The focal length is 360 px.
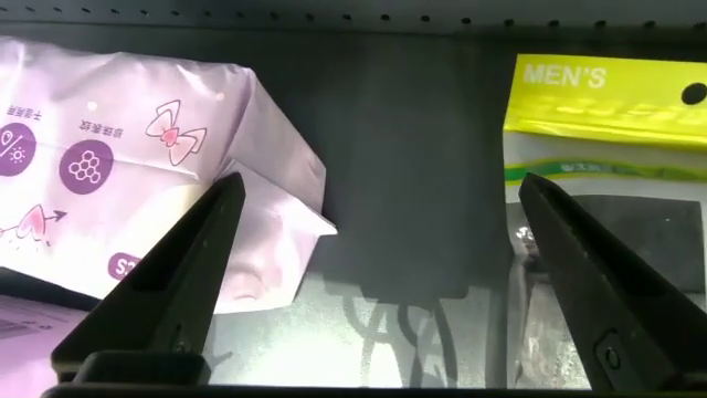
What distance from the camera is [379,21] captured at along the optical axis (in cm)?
22.9

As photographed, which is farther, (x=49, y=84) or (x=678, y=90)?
(x=678, y=90)

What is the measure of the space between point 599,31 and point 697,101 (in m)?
0.069

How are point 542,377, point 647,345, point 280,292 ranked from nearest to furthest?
1. point 647,345
2. point 542,377
3. point 280,292

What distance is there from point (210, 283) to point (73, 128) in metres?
0.084

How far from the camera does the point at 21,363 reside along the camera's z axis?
129 mm

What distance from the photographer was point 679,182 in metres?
0.157

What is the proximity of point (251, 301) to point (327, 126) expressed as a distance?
0.114 meters

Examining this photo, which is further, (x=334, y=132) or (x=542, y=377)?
(x=334, y=132)

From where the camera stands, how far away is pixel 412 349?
19.1 centimetres

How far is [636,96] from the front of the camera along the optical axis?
170 mm

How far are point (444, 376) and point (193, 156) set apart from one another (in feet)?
0.524

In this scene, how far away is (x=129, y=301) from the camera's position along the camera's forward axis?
0.235 ft

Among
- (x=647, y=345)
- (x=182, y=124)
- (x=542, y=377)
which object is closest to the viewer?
(x=647, y=345)

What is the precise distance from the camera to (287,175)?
0.160 metres

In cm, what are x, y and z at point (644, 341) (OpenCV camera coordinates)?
(5.5, 2.6, 6.7)

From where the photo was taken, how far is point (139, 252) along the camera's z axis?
0.117m

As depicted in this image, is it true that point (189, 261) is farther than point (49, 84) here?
No

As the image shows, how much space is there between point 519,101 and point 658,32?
9.9 cm

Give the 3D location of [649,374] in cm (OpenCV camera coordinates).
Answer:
(5.4, 3.1, 6.5)

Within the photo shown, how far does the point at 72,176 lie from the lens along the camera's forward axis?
0.124 m

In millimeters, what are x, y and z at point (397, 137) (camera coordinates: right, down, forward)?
(28, -38, 220)

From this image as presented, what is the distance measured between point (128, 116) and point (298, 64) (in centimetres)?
13.9
